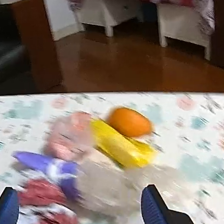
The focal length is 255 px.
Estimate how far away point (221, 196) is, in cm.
21.8
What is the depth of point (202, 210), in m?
0.21
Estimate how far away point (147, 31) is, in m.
1.91
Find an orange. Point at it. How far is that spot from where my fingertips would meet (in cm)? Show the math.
Where the fingertips would meet: at (83, 197), depth ≈ 12.9 cm
Orange: at (130, 121), depth ≈ 30.0 cm
Forward = object depth - fingertip depth = 30.0 - 12.9 = 17.1 cm
Right of the fingertips ≈ 5.7 cm
Down from the fingertips ≈ -4.4 cm
Distance = sqrt(forward^2 + right^2 + down^2) = sqrt(17.1^2 + 5.7^2 + (-4.4)^2) = 18.6 cm
